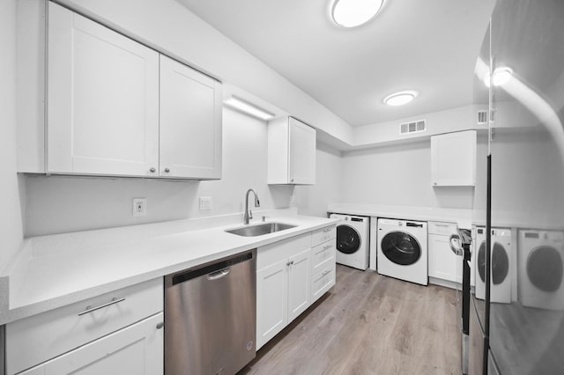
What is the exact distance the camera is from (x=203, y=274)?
3.71 feet

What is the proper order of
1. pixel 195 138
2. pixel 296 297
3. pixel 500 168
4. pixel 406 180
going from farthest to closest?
pixel 406 180, pixel 296 297, pixel 195 138, pixel 500 168

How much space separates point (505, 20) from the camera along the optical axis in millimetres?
592

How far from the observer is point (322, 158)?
12.2 ft

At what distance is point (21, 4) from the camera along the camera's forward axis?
878mm

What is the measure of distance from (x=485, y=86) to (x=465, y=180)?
276 cm

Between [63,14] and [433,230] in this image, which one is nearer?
[63,14]

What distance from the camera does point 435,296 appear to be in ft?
8.07

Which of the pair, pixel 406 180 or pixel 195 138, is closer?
pixel 195 138

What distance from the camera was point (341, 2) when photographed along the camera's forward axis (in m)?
1.33

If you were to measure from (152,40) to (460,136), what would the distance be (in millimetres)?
3732

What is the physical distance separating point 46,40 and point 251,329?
1919 millimetres

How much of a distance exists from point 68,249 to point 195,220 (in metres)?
0.75

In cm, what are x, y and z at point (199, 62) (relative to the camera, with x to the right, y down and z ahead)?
(-61, -93, 150)

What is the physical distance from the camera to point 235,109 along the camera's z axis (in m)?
2.12

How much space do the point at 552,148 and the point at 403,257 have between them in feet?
9.75

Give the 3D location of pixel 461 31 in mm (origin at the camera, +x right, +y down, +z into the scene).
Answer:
(1407, -1227, 1584)

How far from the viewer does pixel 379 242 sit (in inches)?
121

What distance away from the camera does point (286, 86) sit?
234 cm

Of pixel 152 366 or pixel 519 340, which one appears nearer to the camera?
pixel 519 340

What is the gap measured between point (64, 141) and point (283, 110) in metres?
1.80

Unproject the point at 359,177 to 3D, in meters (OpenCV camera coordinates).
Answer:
(1.59, -0.21, 4.16)

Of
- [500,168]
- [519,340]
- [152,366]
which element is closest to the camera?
[519,340]
